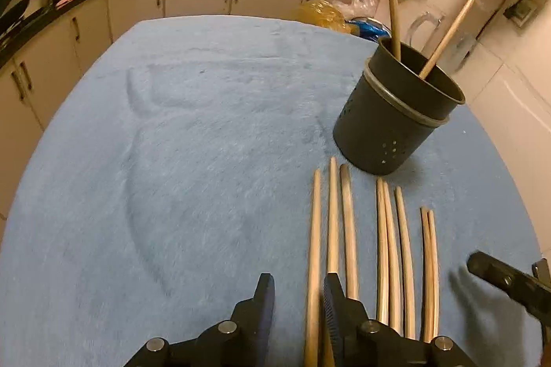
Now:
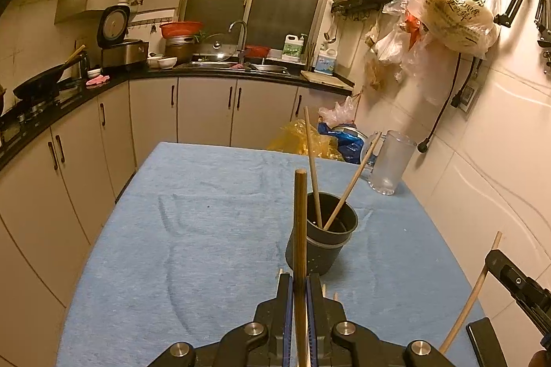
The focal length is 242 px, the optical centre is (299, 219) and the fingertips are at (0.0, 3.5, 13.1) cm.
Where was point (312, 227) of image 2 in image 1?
[407, 73]
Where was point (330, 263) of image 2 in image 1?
[405, 156]
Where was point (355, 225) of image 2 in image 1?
[461, 96]
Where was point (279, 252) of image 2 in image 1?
[323, 132]
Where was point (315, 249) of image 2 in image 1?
[401, 121]
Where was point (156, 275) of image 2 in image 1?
[108, 185]
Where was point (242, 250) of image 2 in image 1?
[259, 127]
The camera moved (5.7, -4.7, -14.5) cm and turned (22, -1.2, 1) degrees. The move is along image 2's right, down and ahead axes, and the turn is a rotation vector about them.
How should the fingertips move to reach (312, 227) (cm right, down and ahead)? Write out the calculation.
Same point in image 1: (407, 73)
Lens distortion: too large to triangulate
Depth ≈ 29.4 cm
Right of the camera = (x - centre x) · depth / focal length = (312 - 299) · 29.4 / 242 = 1.6 cm
Down from the camera = (y - centre y) · depth / focal length = (227 - 219) · 29.4 / 242 = 1.0 cm
Offset = (right, down, depth) - fingertips = (1.6, 1.0, 29.4) - (0.0, 3.5, 13.1) = (1.6, -2.5, 16.3) cm
Between the fingers? no
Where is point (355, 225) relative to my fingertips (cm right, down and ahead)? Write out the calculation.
Same point in image 1: (461, 96)
Lens distortion: too large to triangulate
Depth ≈ 30.7 cm
Right of the camera = (x - centre x) · depth / focal length = (355 - 299) · 30.7 / 242 = 7.1 cm
Down from the camera = (y - centre y) · depth / focal length = (225 - 219) · 30.7 / 242 = 0.8 cm
Offset = (right, down, depth) - fingertips = (7.1, 0.8, 30.7) - (0.0, 3.5, 13.1) = (7.1, -2.7, 17.6) cm
Between the fingers? no
